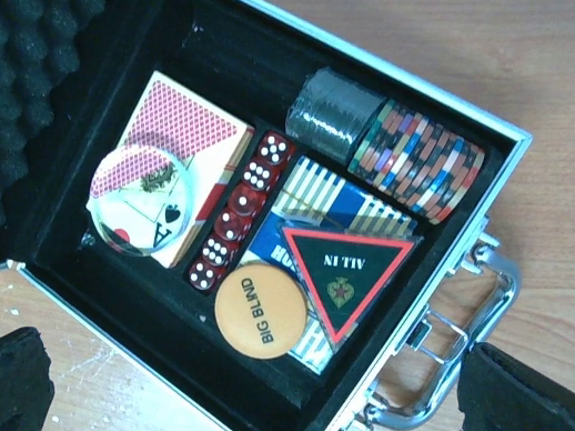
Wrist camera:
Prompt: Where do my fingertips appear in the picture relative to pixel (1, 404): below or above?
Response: above

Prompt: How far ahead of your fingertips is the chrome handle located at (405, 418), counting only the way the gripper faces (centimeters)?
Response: 7.7cm

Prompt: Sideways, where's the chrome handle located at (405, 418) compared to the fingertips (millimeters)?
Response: right by 76mm

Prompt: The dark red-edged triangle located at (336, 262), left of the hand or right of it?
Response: right

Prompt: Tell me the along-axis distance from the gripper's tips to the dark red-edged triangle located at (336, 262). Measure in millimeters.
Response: 100mm

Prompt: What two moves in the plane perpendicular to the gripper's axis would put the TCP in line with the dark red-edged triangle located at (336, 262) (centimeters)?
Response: right by 3.7cm; down by 4.6cm

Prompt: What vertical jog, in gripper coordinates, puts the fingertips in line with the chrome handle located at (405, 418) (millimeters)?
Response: down by 126mm

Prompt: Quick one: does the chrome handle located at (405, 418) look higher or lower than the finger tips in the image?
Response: lower

